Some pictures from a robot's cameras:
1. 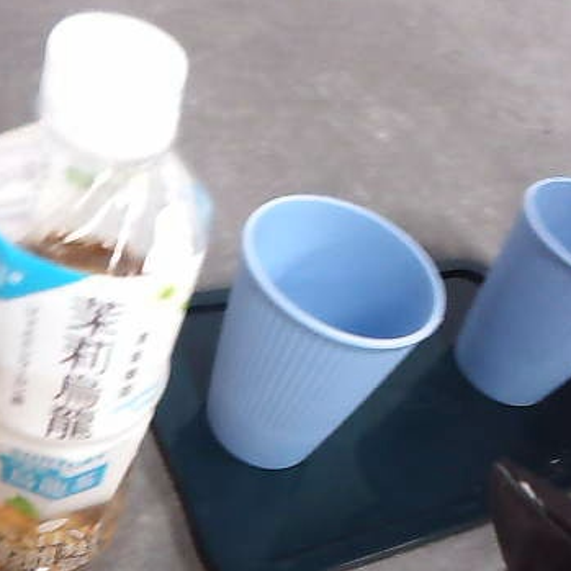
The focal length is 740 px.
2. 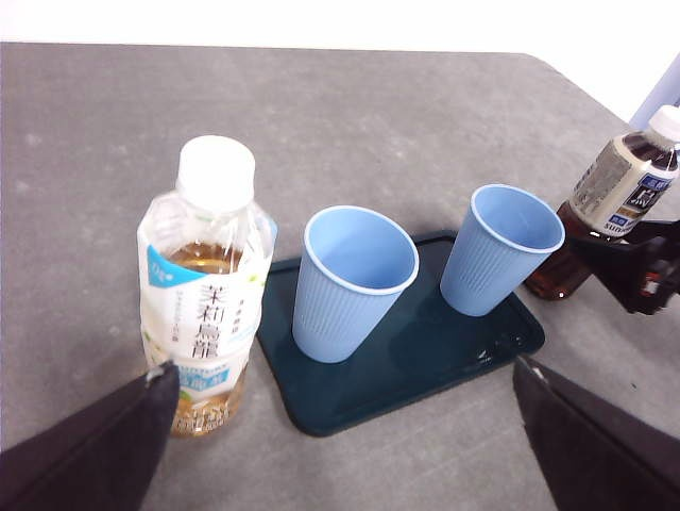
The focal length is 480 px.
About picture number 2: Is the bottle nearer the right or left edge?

Left.

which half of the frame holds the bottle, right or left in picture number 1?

Left.

